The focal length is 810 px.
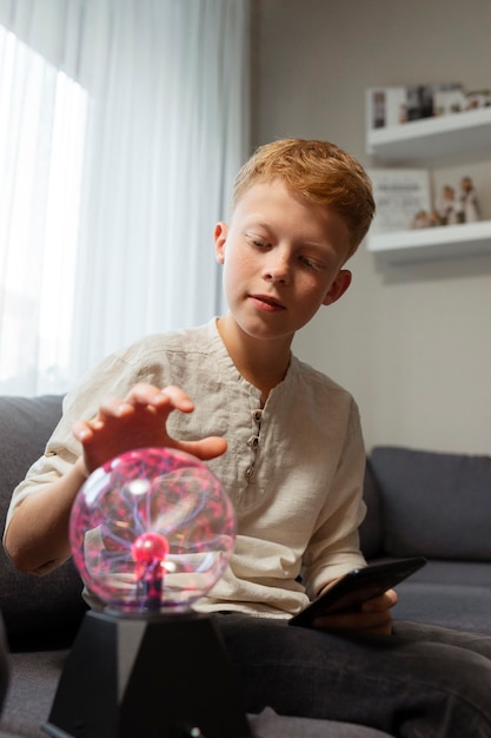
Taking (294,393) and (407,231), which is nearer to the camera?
(294,393)

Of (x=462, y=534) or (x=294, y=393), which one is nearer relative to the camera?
(x=294, y=393)

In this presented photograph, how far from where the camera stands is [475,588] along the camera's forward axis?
200 centimetres

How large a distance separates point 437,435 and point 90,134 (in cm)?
163

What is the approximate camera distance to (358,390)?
313 cm

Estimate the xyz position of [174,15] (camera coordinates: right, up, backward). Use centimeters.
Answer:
(-24, 121, -275)

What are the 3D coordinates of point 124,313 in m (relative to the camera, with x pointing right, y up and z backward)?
(-0.36, 0.17, -2.40)

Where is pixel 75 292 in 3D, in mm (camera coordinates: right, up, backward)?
(-460, 206, -2186)

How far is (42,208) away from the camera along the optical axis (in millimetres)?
2033

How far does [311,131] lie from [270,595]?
2572mm

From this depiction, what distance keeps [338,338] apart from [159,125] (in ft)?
3.57

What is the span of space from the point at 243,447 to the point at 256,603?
8.6 inches

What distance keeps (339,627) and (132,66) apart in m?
2.00

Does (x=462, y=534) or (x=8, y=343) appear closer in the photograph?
(x=8, y=343)

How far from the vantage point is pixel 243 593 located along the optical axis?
1.10m

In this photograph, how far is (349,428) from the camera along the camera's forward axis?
4.39ft

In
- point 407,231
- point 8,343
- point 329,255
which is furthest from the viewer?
point 407,231

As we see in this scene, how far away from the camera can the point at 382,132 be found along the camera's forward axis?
301cm

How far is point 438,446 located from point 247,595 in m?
2.02

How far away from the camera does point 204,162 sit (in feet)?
9.43

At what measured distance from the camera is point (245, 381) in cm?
121

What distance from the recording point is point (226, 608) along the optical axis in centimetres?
108

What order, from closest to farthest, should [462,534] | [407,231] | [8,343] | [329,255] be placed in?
[329,255]
[8,343]
[462,534]
[407,231]
